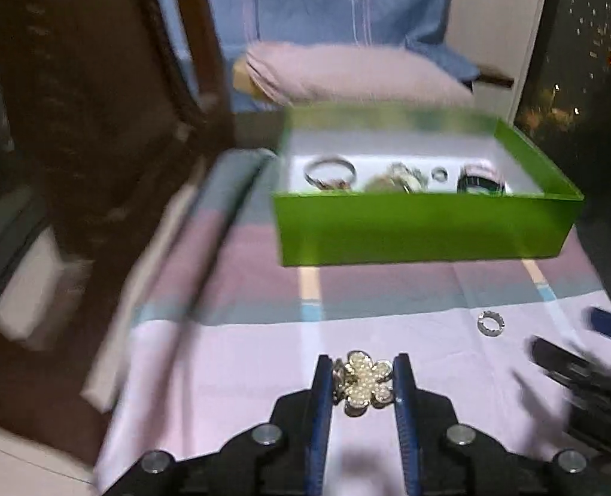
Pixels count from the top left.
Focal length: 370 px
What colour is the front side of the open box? The front side of the open box is green.
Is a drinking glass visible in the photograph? No, none is visible.
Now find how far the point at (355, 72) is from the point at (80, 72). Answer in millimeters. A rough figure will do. 454 millimetres.
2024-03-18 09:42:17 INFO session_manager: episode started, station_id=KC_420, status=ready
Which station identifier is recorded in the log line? The recorded station identifier is KC_420.
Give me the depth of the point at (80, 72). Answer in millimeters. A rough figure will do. 167 millimetres.
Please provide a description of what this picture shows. A black gripper holds a flower-shaped piece of jewellery above a striped cloth, on which rest a silver-coloured ring and an open box containing further jewellery.
